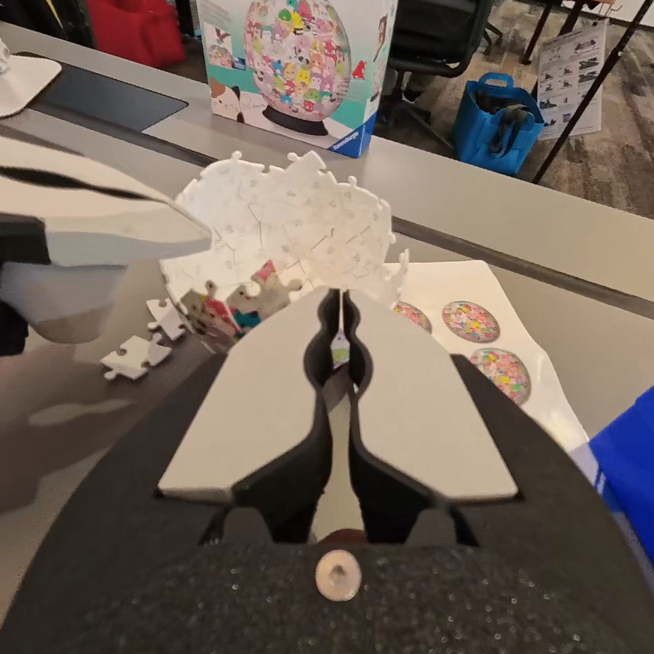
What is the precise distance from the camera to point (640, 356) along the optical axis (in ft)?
0.907

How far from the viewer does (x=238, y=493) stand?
0.064m

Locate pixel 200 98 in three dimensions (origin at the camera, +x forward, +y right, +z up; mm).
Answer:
(477, -161, 294)

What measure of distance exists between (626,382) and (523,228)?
180 millimetres

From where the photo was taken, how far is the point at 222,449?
7.1cm

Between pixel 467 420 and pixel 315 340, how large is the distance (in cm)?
4.3

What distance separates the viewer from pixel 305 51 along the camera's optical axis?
363 millimetres

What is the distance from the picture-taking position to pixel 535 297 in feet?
1.008

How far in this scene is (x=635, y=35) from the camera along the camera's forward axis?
13.595ft

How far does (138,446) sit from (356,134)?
411 mm

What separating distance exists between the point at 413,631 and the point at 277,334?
71mm

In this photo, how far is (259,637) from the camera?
0.044 meters

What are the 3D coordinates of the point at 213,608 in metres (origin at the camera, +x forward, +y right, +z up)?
(0.047, -0.014, -0.035)

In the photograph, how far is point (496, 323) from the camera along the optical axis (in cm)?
28.5

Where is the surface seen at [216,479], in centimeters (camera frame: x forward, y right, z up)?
(6.6, -1.9, -2.7)

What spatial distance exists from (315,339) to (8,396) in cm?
21.4

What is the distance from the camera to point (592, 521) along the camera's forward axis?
0.190 ft
